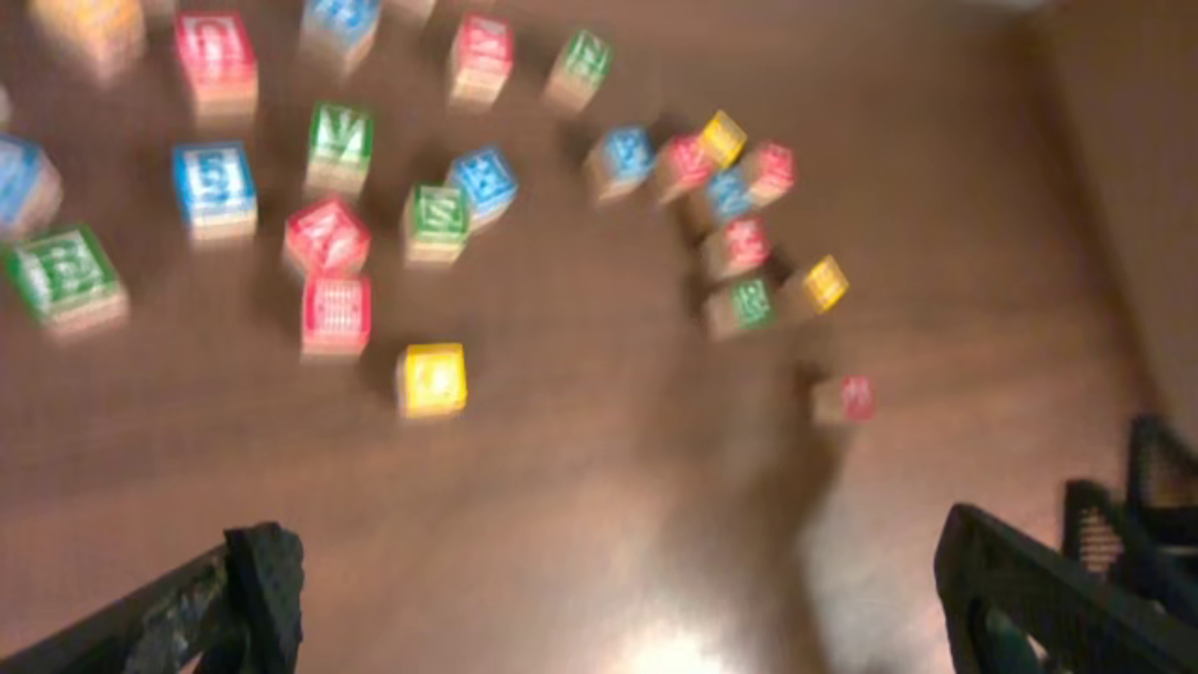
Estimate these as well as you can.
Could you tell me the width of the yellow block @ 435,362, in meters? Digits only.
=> 0.032
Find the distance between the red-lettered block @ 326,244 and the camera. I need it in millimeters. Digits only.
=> 320
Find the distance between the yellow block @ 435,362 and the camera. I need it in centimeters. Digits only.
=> 33.3
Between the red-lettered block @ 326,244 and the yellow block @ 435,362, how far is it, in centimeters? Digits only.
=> 8.4
